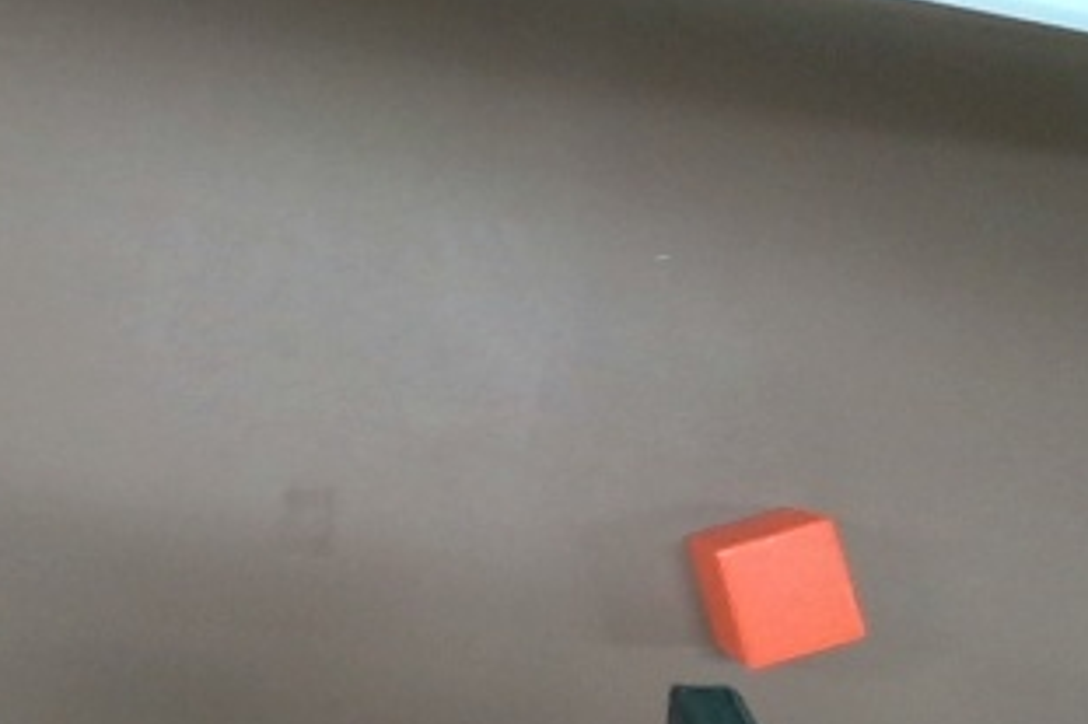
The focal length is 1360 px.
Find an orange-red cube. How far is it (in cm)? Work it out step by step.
Position in the image: (771, 571)
Endpoints: (756, 515), (796, 657)
Size in pixels = √((796 − 756)² + (657 − 515)²) = 148 px
True size ≈ 5.6 cm
Distance = focal length × true size / size in pixels = 1360 × 5.6 / 148 = 51.5 cm
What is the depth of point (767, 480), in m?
0.592
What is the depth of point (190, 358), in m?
0.598
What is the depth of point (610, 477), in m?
0.592
